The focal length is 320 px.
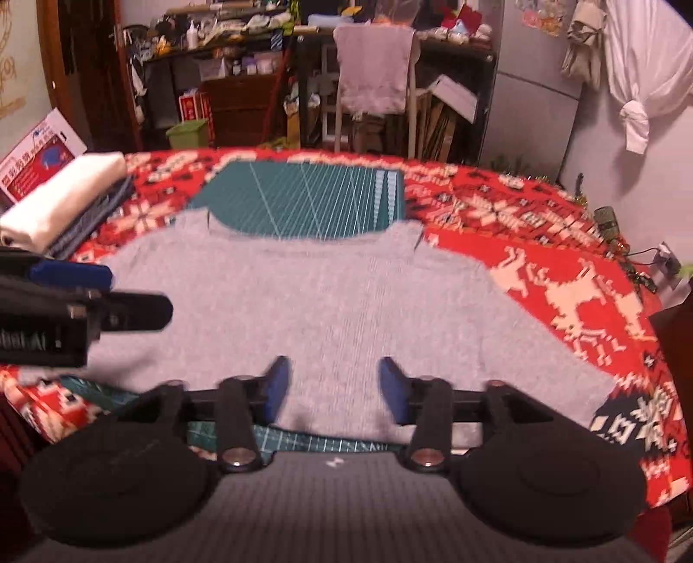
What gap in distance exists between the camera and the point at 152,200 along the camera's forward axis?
41.9 cm

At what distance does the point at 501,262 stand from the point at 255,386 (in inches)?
12.37

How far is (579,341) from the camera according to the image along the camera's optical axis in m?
0.236

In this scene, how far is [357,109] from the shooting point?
1099 millimetres

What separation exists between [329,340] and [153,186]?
1.363 ft

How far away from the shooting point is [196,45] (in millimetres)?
1337

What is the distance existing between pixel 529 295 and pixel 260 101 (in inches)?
67.70

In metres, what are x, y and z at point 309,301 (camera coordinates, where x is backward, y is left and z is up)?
(-0.263, 0.020, -0.014)

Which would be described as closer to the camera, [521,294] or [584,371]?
[584,371]

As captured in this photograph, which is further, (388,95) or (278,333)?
(388,95)

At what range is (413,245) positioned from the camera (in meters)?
0.307

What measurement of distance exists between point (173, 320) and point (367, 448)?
18.6cm

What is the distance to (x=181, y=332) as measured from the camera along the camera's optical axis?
242 mm

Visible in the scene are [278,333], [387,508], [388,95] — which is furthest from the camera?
[388,95]

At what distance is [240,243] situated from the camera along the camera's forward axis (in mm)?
312

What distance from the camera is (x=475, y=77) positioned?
1.243 metres

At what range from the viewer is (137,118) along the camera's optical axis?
1.551 meters

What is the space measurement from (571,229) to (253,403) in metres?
0.484

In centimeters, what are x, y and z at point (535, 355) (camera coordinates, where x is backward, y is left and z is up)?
(-22.5, -16.7, -5.9)

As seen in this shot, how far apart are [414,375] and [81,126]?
124.78 inches

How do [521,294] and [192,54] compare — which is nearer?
[521,294]

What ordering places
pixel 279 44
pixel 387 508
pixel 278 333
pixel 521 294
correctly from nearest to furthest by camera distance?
pixel 387 508 → pixel 278 333 → pixel 521 294 → pixel 279 44

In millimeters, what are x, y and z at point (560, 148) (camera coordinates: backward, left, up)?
(-1266, -1187, 715)
